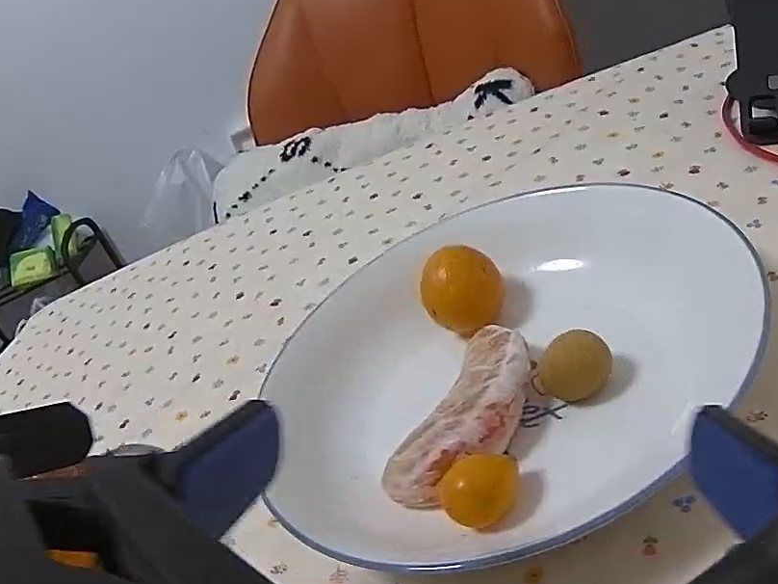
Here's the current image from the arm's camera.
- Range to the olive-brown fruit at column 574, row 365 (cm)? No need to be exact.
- 26 cm
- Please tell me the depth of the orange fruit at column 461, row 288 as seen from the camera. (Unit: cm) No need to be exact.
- 31 cm
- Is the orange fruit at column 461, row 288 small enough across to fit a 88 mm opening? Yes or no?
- yes
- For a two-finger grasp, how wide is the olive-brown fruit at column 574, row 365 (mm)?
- 27 mm
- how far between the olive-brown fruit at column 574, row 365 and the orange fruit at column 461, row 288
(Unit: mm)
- 73 mm
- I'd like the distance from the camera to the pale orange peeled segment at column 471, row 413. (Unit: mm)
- 249 mm
